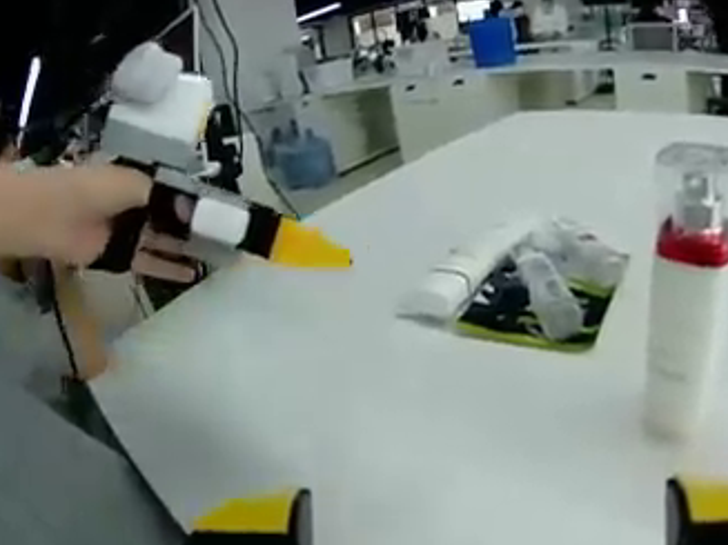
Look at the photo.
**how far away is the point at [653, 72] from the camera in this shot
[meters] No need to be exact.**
It's 1.81 meters away.

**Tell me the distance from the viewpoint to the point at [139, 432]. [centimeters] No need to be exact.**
Approximately 37 centimeters.

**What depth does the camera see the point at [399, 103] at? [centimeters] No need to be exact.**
About 301 centimeters from the camera.

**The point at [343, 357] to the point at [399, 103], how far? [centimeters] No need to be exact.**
It comes to 290 centimeters.

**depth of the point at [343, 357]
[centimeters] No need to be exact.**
About 39 centimeters.

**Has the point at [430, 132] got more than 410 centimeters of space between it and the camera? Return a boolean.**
false

